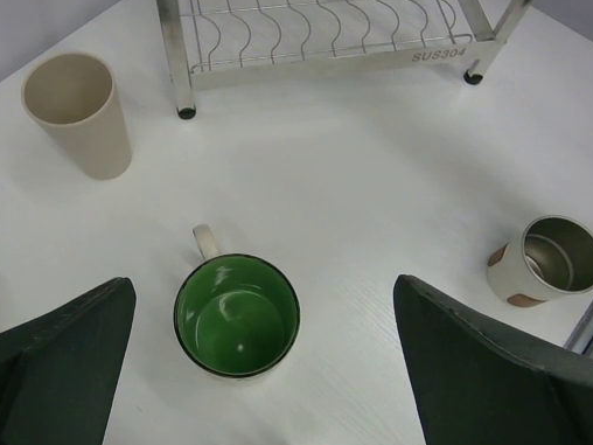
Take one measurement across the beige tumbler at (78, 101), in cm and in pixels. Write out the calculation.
Actual span ~ 13.0 cm
Edges: (42, 63), (131, 156)
Span in the image = sqrt((131 - 42)**2 + (156 - 63)**2) = 129 px
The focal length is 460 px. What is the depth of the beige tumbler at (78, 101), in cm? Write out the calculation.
Distance = focal length * actual span / span in the image = 460 * 13.0 / 129 = 46.4 cm
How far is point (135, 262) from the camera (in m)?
0.496
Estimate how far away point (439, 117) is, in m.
0.577
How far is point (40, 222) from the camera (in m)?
0.511
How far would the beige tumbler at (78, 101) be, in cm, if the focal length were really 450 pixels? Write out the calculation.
Distance = focal length * actual span / span in the image = 450 * 13.0 / 129 = 45.3 cm
